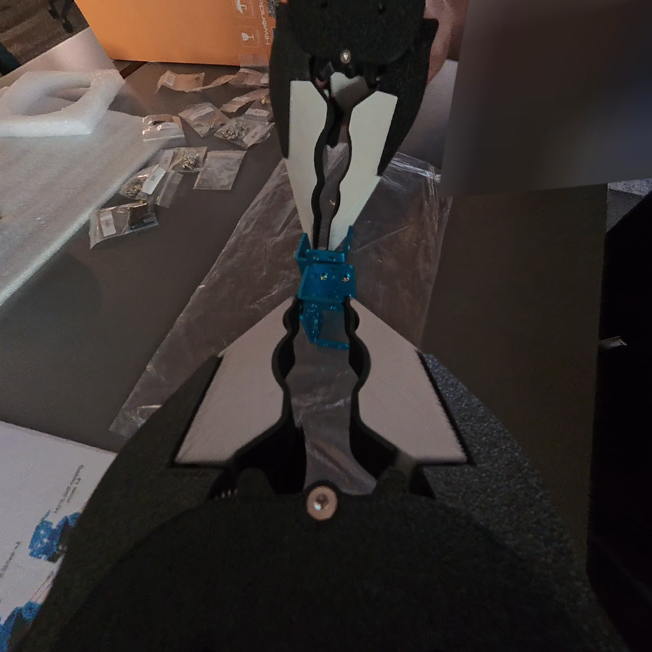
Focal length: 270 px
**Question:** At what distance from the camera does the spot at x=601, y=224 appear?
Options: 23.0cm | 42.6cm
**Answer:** 23.0cm

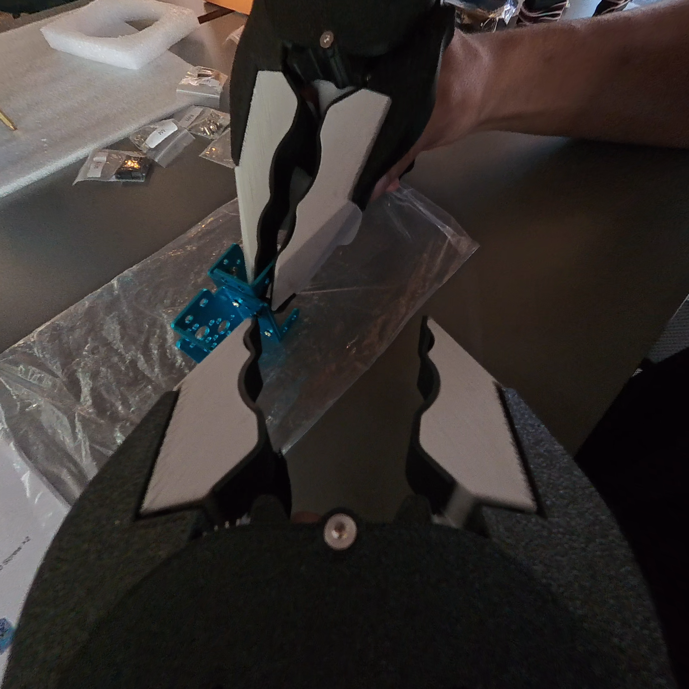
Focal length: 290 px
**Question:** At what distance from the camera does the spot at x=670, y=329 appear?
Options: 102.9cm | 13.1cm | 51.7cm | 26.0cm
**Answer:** 26.0cm

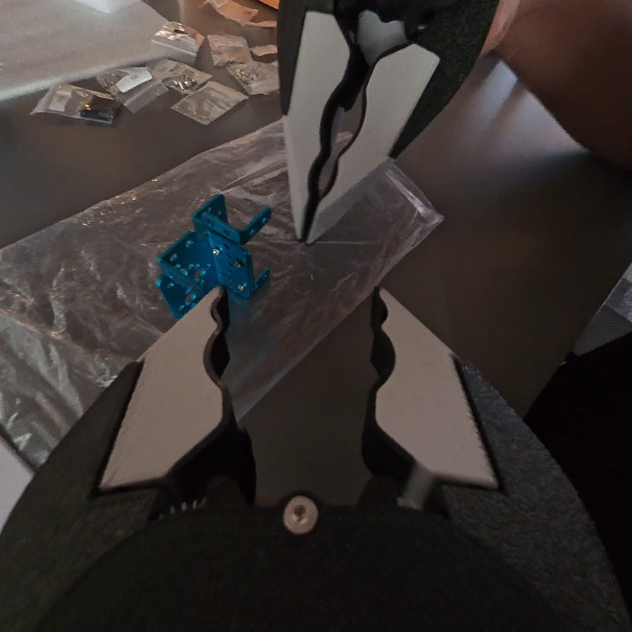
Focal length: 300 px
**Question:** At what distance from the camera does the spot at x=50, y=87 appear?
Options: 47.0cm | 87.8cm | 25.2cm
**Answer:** 25.2cm

